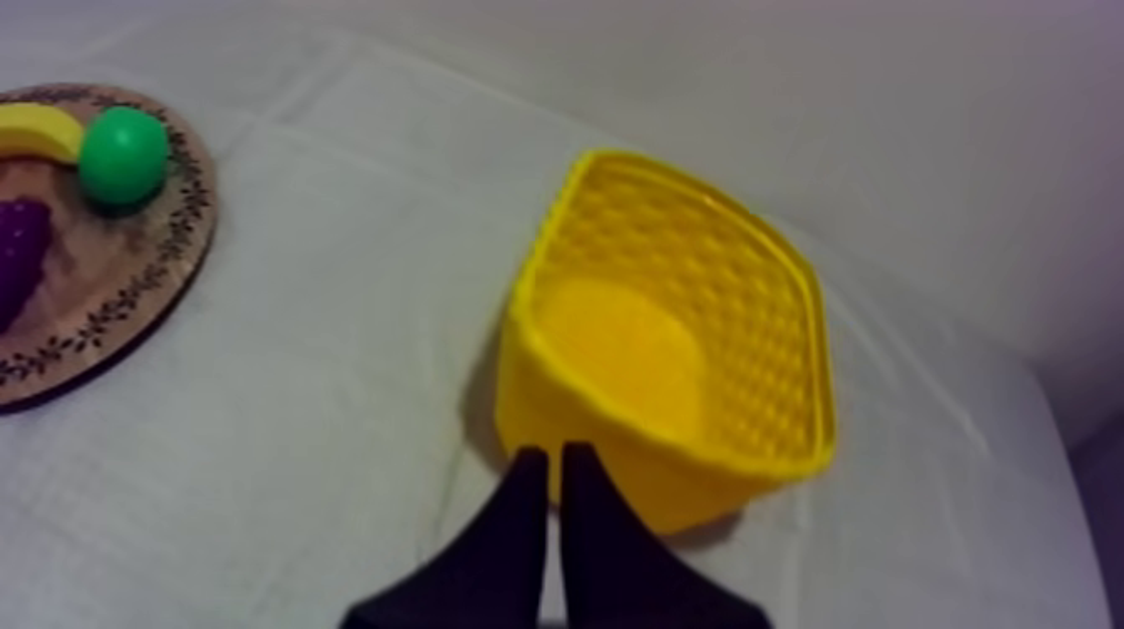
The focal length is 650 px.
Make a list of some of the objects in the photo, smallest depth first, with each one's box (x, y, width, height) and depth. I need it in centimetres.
- round wooden plate: [0, 84, 217, 328], 30.6 cm
- green toy fruit: [79, 107, 92, 107], 31.5 cm
- yellow plastic basket: [497, 152, 338, 382], 47.5 cm

